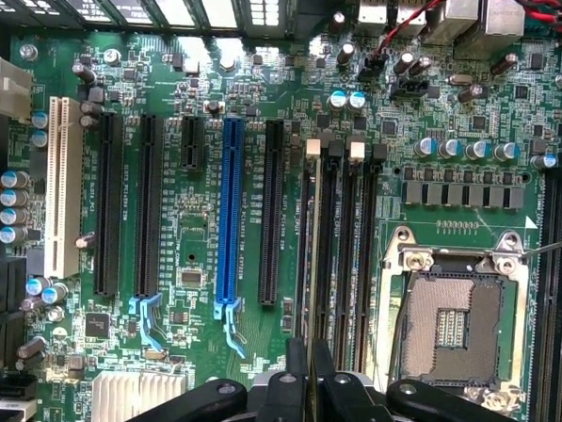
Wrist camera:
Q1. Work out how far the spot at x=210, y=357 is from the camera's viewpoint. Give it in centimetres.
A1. Around 19.0cm

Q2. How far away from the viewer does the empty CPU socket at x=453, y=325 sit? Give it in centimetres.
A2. Around 19.0cm

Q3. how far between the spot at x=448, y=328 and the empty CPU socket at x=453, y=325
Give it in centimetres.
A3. Around 0.3cm

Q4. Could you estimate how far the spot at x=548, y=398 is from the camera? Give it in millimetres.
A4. Around 192mm

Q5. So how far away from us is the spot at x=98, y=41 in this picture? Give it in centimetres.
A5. Around 18.5cm

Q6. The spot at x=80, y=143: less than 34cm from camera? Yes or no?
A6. Yes

